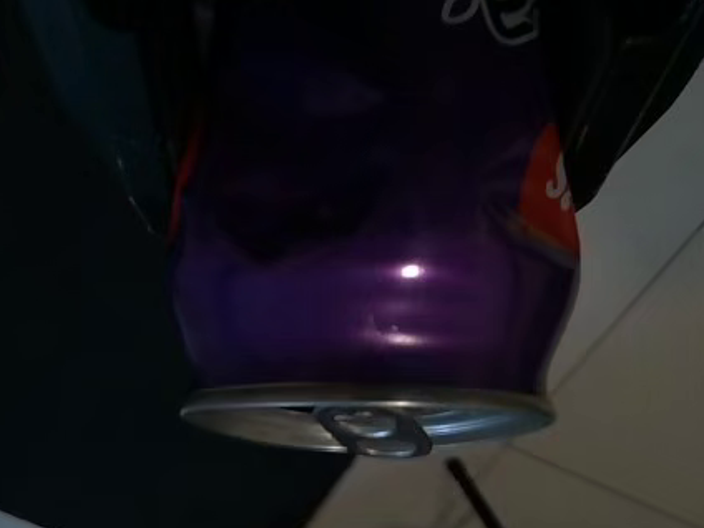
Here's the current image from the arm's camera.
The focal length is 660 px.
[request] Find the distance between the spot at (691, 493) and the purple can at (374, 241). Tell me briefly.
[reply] The distance separating the spot at (691, 493) and the purple can at (374, 241) is roughly 101.1 cm.
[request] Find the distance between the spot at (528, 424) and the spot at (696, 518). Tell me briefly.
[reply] The distance separating the spot at (528, 424) and the spot at (696, 518) is roughly 101.3 cm.
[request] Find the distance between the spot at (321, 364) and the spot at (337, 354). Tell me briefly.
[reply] The distance separating the spot at (321, 364) and the spot at (337, 354) is roughly 0.2 cm.
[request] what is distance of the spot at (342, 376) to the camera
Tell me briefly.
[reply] Measured from the camera, the spot at (342, 376) is 6.7 cm away.
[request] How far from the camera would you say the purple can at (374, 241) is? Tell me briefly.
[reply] From where the picture was taken, the purple can at (374, 241) is about 6.8 cm away.
